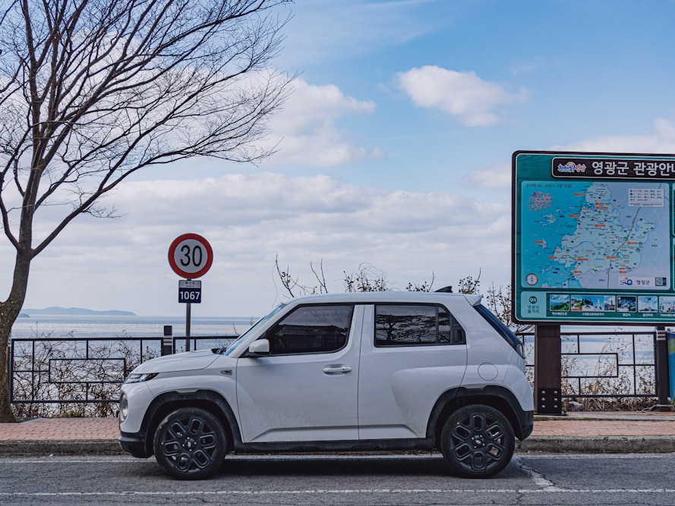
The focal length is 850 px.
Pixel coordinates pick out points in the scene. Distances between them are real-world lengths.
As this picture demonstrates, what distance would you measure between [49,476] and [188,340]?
4429 millimetres

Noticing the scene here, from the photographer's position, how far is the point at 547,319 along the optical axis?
1235cm

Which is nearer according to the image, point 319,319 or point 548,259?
point 319,319

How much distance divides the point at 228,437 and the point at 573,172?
6.96 metres

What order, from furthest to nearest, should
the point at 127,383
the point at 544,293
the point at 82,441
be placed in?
the point at 544,293, the point at 82,441, the point at 127,383

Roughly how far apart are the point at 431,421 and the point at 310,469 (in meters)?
1.60

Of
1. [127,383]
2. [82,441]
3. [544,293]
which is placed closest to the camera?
[127,383]

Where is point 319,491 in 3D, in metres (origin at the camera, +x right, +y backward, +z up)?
(-0.16, -7.58, -2.13)

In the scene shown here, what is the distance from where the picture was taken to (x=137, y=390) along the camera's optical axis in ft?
26.3

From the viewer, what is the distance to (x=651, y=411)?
42.8 ft

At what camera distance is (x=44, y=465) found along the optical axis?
916 cm

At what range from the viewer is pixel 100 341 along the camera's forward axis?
14404 mm

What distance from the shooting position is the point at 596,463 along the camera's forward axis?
9.29 meters

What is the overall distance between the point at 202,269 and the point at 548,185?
17.2ft

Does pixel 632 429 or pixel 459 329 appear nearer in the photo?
pixel 459 329

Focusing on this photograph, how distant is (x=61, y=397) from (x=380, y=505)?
862 cm

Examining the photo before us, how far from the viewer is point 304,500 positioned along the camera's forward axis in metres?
7.22

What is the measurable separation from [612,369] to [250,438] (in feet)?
26.2

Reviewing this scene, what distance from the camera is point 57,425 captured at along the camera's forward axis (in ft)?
38.4

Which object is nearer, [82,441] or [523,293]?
[82,441]

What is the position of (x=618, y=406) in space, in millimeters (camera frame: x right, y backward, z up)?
(4531, -13736, -2474)

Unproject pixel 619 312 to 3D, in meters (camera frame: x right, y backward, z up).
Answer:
(4.10, -12.38, -0.87)

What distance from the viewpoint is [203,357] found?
8.17 metres
